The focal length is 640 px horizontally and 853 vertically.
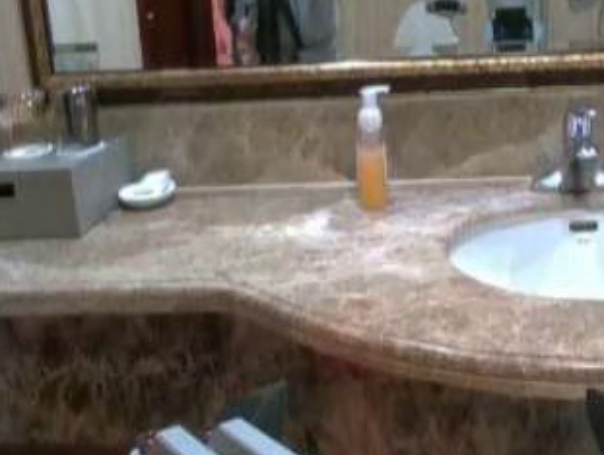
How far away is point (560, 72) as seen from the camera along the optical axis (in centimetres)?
103.7

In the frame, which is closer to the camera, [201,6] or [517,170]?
[517,170]

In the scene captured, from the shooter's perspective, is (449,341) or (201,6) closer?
(449,341)

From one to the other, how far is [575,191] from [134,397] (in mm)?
749

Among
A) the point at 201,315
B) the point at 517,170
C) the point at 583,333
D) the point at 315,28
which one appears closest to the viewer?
the point at 583,333

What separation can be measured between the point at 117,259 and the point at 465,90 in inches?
24.27

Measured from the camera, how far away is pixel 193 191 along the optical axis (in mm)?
1260

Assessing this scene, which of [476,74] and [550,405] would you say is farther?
[476,74]

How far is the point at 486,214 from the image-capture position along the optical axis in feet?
3.282

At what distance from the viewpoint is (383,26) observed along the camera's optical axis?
130.58 inches

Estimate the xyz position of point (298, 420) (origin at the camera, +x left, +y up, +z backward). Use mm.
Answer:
(2, -191, -855)

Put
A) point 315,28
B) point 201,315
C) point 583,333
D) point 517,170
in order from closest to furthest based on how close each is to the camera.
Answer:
point 583,333
point 201,315
point 517,170
point 315,28

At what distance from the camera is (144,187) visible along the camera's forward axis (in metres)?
1.206

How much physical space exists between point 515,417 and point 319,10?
1.623 meters

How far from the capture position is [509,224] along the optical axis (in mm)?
986

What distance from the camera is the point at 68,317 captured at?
0.986 meters

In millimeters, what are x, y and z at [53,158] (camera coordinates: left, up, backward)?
(414, 90, -1148)

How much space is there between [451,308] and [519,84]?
1.553 ft

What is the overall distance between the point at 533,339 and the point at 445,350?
9.6 cm

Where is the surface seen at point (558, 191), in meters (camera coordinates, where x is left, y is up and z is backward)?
(-0.442, 0.047, -1.029)

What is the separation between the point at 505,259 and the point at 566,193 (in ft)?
0.724

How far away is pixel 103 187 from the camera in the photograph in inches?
46.14

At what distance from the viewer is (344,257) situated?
91.3 centimetres
